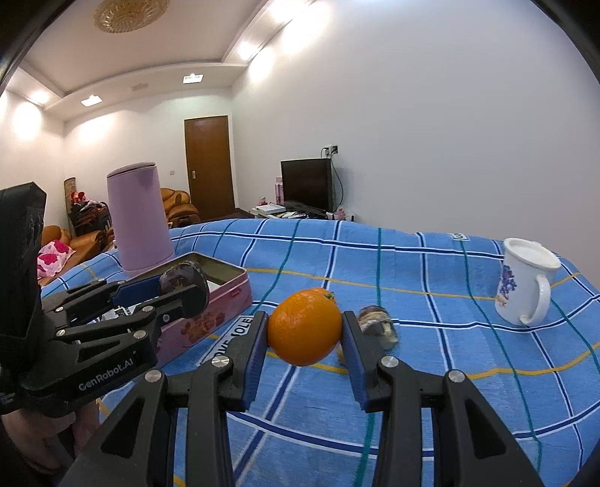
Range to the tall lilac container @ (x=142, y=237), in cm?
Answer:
38.5 centimetres
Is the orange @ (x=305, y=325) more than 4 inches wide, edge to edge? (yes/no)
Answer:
No
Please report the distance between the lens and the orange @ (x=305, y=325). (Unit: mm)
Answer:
103 millimetres
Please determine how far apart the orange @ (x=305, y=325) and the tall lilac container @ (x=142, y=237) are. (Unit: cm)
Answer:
43.7 centimetres
